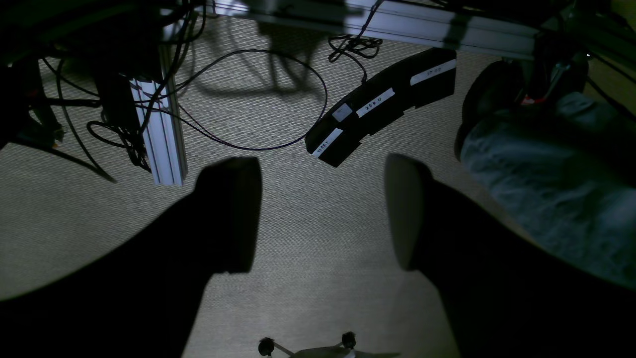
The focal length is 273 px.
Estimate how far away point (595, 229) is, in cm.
43.3
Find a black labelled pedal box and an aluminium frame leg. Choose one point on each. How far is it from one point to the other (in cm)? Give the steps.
Black labelled pedal box: pixel (383, 104), depth: about 69.5 cm
Aluminium frame leg: pixel (161, 135), depth: about 64.3 cm
Gap across the image: about 54.3 cm
Depth gap = 69.5 - 64.3 = 5.2 cm
Distance = sqrt(gap across the image^2 + depth gap^2) = sqrt(54.3^2 + 5.2^2) = 54.5 cm
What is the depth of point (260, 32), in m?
0.622
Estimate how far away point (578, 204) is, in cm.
46.7
